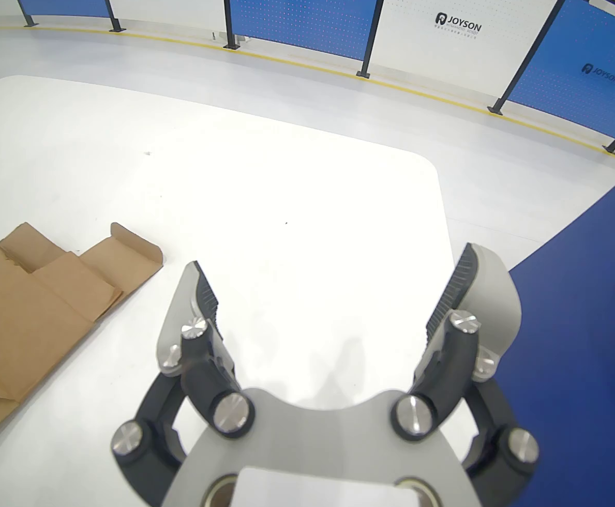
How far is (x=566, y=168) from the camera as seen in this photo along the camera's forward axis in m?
2.003

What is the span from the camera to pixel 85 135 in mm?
402

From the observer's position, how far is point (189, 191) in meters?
0.351

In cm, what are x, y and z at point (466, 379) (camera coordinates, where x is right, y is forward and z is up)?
(4.4, 6.5, -3.4)

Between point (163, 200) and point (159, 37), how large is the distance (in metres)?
3.973

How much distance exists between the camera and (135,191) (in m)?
0.339

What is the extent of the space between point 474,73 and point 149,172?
122.37 inches

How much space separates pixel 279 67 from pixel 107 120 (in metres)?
2.774

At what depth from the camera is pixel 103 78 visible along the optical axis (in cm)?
213.2

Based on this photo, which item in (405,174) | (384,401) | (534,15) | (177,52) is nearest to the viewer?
(384,401)

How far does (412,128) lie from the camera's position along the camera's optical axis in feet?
6.799

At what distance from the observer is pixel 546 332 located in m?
0.287

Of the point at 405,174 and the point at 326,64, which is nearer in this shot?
the point at 405,174

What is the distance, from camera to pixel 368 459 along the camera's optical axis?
0.051 metres

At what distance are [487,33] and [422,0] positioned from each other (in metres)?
0.643

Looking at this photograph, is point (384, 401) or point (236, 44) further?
point (236, 44)

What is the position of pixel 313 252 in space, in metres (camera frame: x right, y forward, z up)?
(0.012, 0.311, 0.000)

